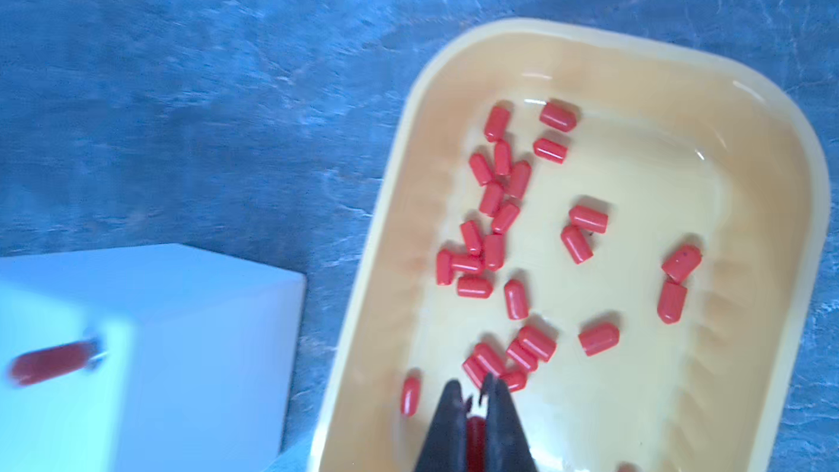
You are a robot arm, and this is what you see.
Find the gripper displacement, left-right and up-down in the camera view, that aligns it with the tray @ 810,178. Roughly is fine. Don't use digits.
Right twelve centimetres, up three centimetres.
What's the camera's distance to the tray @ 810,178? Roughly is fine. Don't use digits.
Fourteen centimetres.
